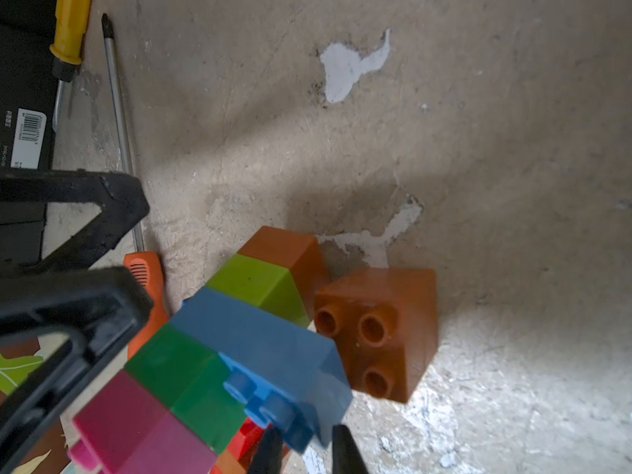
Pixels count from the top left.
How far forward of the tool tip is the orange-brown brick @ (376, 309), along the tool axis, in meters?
0.014m.
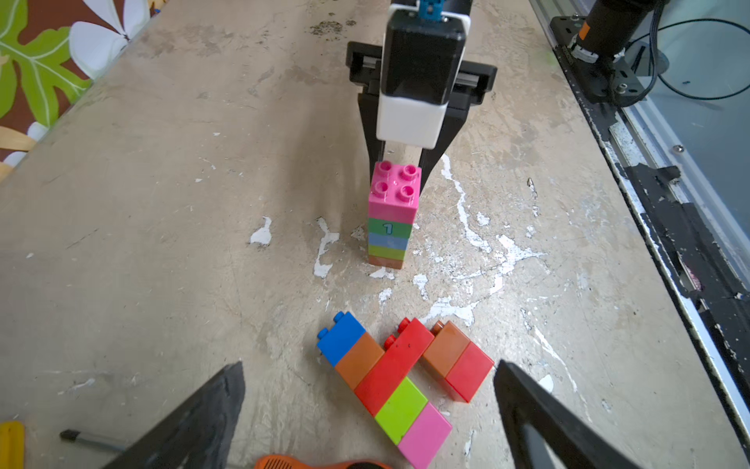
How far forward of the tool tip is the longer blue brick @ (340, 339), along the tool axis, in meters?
0.072m.
